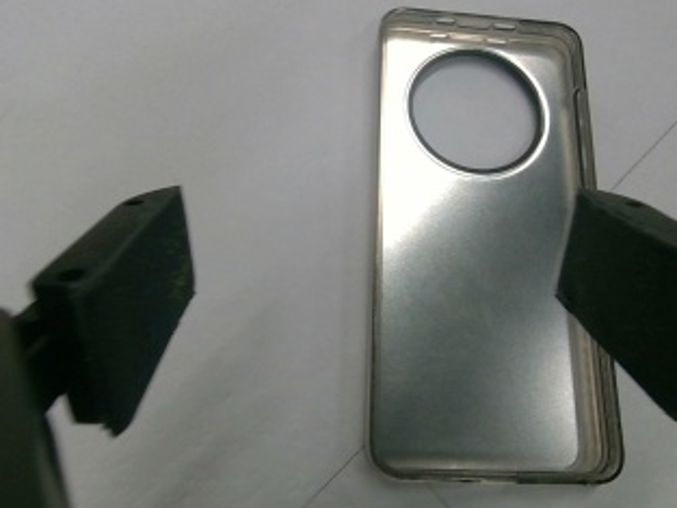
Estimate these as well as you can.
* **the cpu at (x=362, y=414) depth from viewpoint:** Can't see any cpu.
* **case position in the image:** (x=481, y=243)
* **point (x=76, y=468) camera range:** 5.4 in.
